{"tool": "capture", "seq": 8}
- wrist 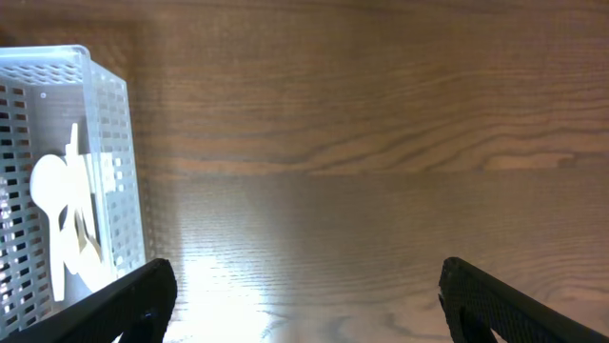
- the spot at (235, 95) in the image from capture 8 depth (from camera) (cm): 35.9
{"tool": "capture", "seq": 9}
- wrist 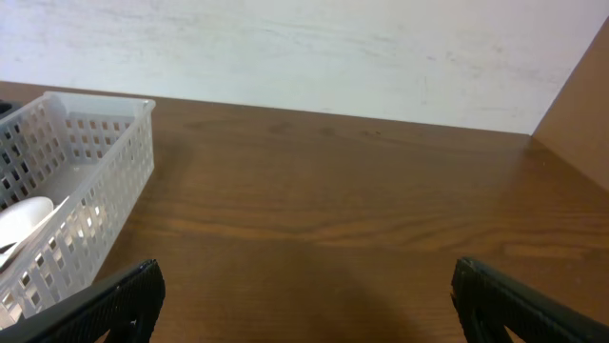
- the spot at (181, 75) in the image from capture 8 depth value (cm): 35.3
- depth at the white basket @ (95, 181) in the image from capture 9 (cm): 24.3
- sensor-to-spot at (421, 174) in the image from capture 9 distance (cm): 47.5
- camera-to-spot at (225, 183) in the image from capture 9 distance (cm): 39.8
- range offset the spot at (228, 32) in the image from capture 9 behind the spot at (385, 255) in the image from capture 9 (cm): 20.6
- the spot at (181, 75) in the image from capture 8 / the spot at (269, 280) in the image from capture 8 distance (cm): 26.4
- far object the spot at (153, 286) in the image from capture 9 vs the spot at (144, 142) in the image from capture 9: spot at (144, 142) in the image from capture 9
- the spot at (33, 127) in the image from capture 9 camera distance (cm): 32.9
